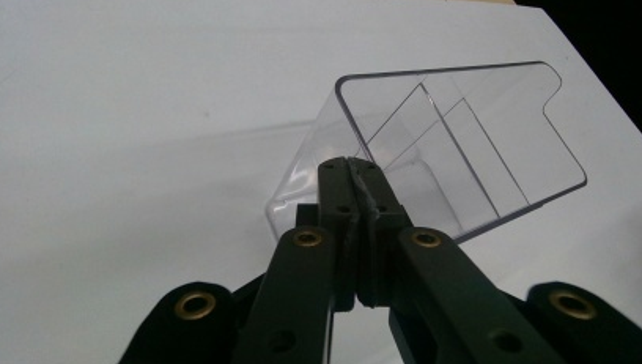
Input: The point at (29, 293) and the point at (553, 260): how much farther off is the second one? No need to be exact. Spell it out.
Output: One hundred fourteen millimetres
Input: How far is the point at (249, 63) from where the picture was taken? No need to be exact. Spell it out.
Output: Two hundred thirty-two millimetres
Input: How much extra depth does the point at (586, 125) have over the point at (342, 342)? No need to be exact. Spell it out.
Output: One hundred eighty-eight millimetres
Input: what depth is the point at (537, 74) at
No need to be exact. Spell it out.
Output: One hundred sixty-four millimetres
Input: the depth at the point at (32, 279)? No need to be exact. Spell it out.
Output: One hundred forty millimetres
